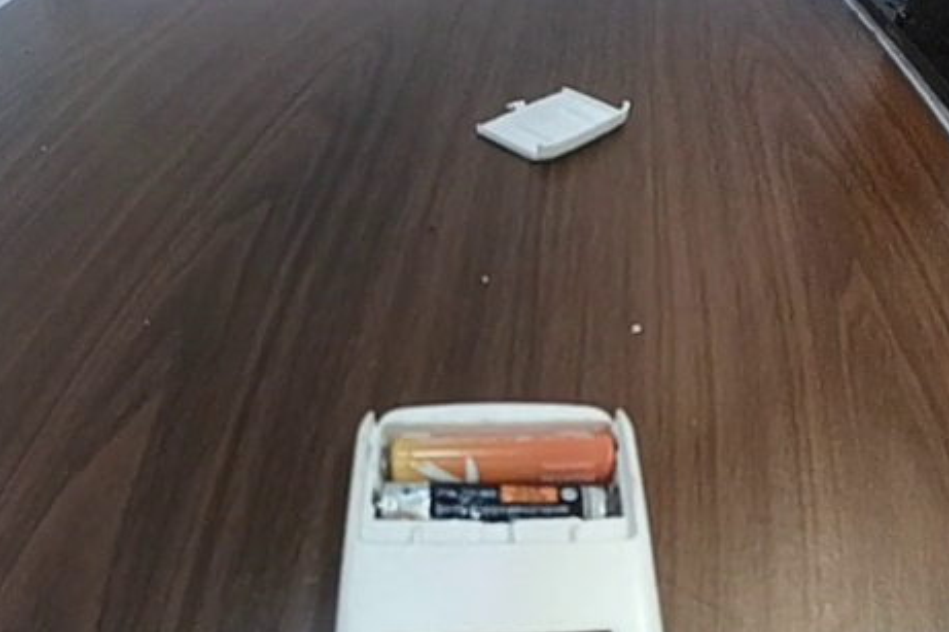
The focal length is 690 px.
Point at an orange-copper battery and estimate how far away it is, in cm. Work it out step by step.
Position in the image: (577, 455)
Edges: (390, 455), (614, 455)
Size in the image = 614 - 390 = 224 px
Physical size ≈ 4.3 cm
Distance = focal length · physical size / size in the image = 690 · 4.3 / 224 = 13.2 cm
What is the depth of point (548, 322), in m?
0.173
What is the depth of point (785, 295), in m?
0.182
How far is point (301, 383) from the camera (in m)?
0.160
